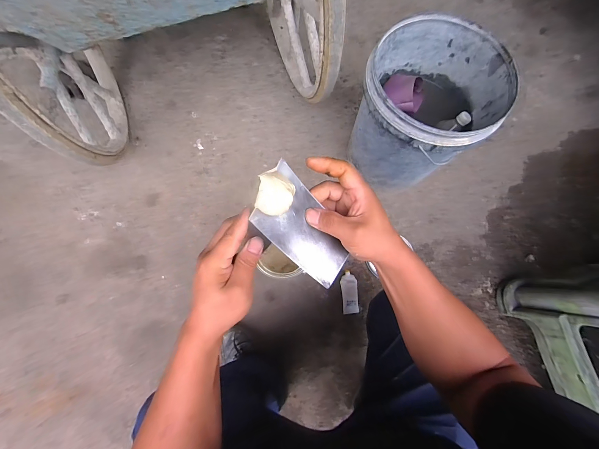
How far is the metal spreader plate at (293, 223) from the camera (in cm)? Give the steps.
Opposite edges: (254, 210), (331, 286)
True size: about 12.0 cm
Size in the image = sqrt((331 - 254)^2 + (286 - 210)^2) = 108 px
Focal length: about 270 px
Distance from the camera = focal length * true size / size in the image = 270 * 12.0 / 108 = 30.0 cm
